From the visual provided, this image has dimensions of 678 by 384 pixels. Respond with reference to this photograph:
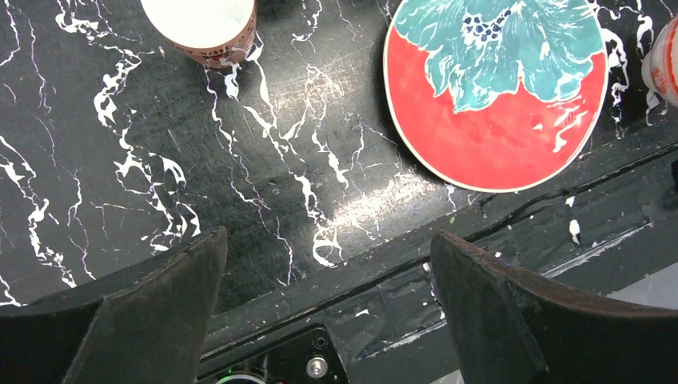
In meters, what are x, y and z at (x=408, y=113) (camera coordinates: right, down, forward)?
(0.067, -0.072, 0.305)

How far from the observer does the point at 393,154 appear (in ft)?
1.072

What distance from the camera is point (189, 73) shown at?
29.5 cm

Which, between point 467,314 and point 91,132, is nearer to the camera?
point 467,314

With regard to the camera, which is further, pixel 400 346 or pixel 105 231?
pixel 400 346

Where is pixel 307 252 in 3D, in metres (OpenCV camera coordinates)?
(-0.024, 0.053, 0.323)

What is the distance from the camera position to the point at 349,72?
0.315m

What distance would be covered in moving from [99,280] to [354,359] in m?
0.245

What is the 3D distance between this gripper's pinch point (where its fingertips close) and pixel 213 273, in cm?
4.8

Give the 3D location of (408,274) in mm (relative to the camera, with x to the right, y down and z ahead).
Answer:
(76, 78, 342)

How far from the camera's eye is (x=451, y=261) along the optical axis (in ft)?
0.414

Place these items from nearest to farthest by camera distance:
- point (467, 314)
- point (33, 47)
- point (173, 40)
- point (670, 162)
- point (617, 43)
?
point (467, 314) < point (173, 40) < point (33, 47) < point (617, 43) < point (670, 162)

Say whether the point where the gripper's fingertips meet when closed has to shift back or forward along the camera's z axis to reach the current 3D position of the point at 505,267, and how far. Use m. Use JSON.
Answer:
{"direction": "back", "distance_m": 0.050}

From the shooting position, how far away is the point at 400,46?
29.8 cm

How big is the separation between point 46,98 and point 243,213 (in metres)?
0.185

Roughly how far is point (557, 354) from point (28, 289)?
381mm

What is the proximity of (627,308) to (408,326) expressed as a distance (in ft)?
0.973

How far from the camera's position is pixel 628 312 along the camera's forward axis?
6.0 centimetres

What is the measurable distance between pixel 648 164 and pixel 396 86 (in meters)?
0.302

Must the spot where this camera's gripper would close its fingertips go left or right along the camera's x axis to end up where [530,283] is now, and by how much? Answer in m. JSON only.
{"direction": "right", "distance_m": 0.053}

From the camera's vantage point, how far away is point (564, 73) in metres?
0.328

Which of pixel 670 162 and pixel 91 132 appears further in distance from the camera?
pixel 670 162

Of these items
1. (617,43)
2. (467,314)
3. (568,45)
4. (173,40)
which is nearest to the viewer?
(467,314)

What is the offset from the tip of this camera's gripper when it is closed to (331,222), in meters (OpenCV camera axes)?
(0.001, 0.007, 0.174)

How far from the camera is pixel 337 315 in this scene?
0.336 m

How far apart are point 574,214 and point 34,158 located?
0.513 meters

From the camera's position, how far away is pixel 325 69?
12.26 inches
